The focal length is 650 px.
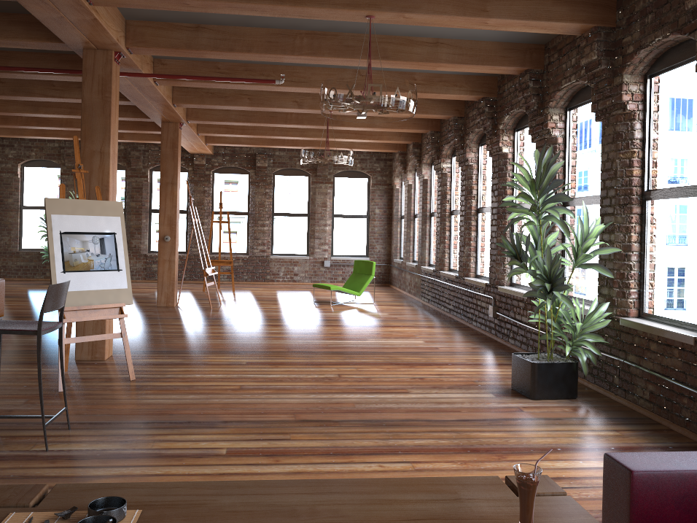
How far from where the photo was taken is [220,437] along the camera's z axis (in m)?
4.22

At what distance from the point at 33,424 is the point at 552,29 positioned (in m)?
5.06

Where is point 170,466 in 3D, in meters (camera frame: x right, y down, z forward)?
(-1.00, 1.15, 3.69)

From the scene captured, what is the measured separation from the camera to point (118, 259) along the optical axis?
5774mm

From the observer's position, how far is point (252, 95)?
368 inches

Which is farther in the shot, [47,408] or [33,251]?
[33,251]

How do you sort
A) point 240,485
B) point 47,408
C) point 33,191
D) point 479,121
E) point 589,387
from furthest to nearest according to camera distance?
point 33,191 > point 479,121 > point 589,387 > point 47,408 > point 240,485

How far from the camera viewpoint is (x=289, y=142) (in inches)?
543

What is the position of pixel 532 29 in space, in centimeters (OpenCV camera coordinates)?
(159, -200, 548)

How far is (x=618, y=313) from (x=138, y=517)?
182 inches

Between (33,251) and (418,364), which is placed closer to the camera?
(418,364)

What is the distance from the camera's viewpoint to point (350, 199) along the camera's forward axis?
16.1 metres

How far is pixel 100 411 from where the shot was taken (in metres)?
4.73

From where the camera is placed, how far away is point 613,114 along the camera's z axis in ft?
18.0

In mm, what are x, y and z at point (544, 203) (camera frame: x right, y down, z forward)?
(1603, -477, 5252)

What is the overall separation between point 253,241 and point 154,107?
6.60 m

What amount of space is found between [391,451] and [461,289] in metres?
6.12

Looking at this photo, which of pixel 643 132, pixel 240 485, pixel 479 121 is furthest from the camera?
pixel 479 121

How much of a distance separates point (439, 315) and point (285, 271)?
239 inches

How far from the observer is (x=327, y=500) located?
195 centimetres

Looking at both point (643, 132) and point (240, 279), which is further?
point (240, 279)

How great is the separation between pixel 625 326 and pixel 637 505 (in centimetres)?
341

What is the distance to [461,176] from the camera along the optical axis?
1004 centimetres
